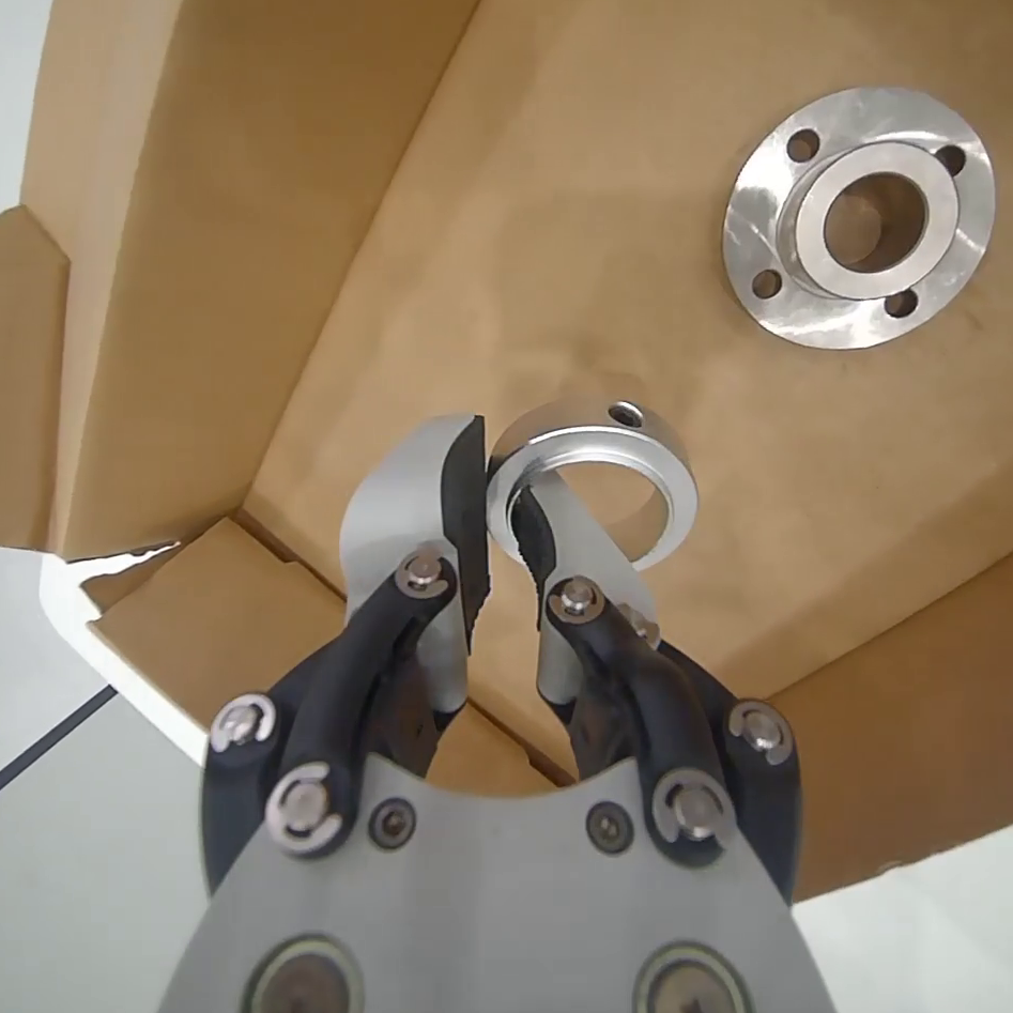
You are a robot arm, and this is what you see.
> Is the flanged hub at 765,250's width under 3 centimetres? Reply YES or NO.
NO
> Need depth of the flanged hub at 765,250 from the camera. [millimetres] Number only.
119
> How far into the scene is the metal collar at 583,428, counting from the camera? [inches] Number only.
4.1
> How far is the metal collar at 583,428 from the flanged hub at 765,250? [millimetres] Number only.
65
